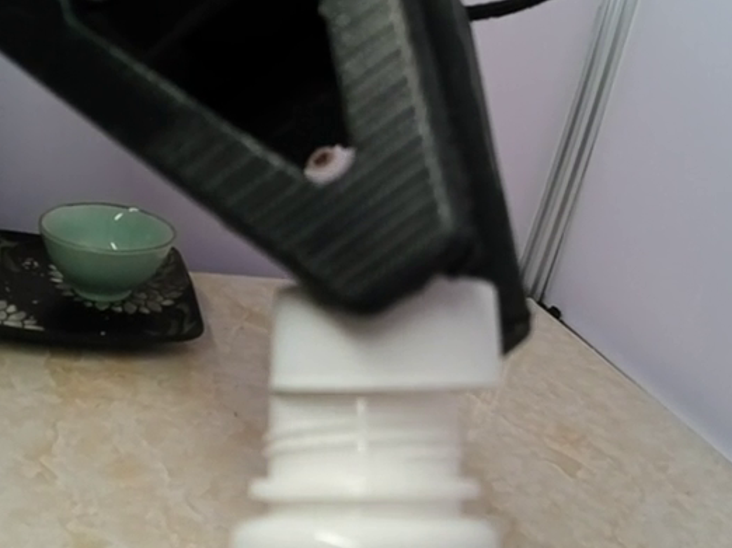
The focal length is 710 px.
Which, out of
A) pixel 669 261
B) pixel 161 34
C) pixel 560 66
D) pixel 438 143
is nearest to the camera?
pixel 438 143

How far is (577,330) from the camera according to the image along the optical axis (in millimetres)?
902

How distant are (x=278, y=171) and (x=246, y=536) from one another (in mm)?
42

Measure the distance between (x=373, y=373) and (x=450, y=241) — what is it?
1.8 centimetres

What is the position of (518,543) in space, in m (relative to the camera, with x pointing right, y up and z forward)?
(0.101, -0.178, 0.453)

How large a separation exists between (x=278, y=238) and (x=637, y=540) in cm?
49.5

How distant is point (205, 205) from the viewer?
0.082 meters

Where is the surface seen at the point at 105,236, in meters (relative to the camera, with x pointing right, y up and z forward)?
(-0.238, 0.034, 0.631)

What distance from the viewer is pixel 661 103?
31.06 inches

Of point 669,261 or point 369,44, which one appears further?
point 669,261

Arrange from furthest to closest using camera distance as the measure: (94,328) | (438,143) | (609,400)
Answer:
(609,400), (94,328), (438,143)

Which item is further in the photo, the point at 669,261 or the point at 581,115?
the point at 581,115

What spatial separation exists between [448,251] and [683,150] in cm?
78.0

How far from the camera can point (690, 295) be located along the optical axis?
73.5 cm

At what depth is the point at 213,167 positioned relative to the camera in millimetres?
81

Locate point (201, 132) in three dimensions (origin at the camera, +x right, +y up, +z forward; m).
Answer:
(-0.019, 0.017, 0.082)

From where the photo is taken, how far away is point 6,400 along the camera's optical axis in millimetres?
454

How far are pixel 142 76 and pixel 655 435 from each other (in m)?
0.660

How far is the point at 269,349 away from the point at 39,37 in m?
0.544

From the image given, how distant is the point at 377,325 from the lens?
0.258ft

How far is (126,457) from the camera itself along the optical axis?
1.433ft

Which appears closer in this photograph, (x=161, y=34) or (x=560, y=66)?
(x=161, y=34)

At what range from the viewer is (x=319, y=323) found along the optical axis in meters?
0.081
